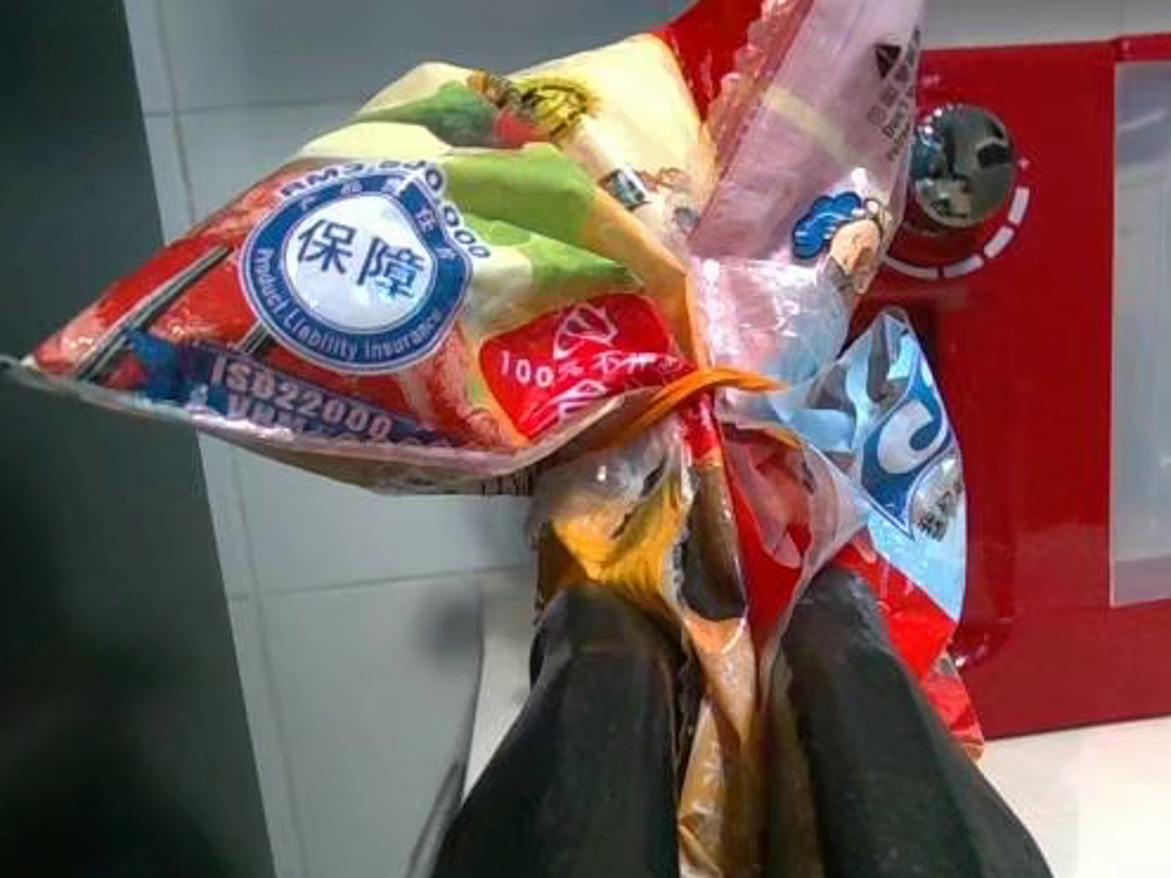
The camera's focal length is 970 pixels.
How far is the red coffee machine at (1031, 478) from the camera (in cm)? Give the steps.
Physical size ≈ 26.6 cm
Endpoints: (1016, 731), (1058, 46)
Apparent size = √((1058 - 1016)² + (731 - 46)²) = 686 px
Distance from the camera = focal length · physical size / apparent size = 970 · 26.6 / 686 = 37.6 cm
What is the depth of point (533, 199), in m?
0.095
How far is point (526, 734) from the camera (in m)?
0.069
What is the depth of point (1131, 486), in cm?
39.1
